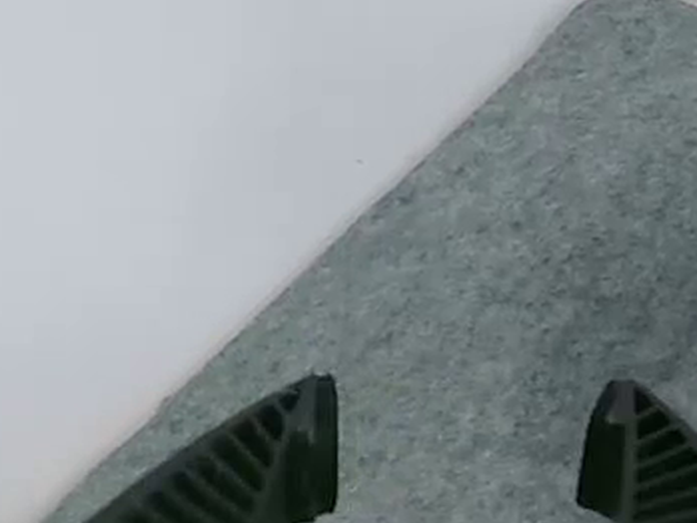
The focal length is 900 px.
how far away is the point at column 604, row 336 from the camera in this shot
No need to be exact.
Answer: 15 in.
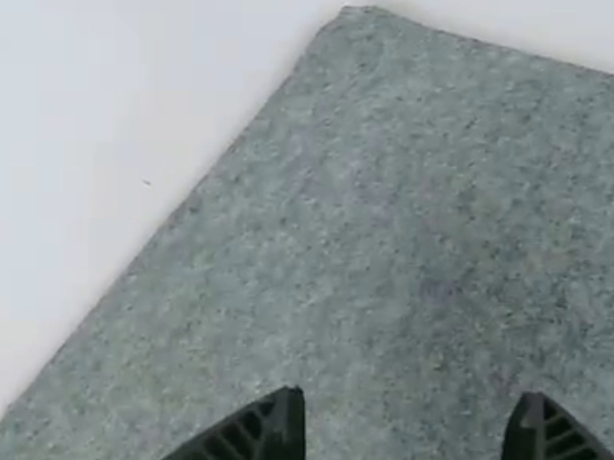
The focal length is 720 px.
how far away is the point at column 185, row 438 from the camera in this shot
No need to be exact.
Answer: 15 in.
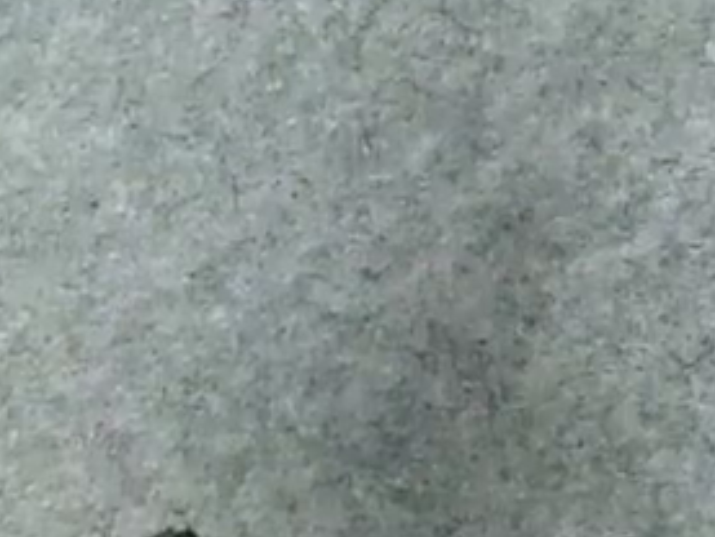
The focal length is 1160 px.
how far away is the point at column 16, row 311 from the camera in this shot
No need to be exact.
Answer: 10 in.
